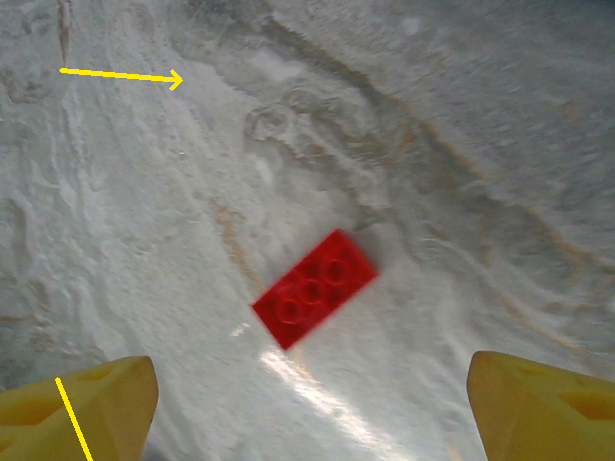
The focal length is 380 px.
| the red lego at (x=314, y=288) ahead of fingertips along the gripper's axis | 0.093m. |
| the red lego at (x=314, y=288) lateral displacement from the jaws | 0.002m to the right. |
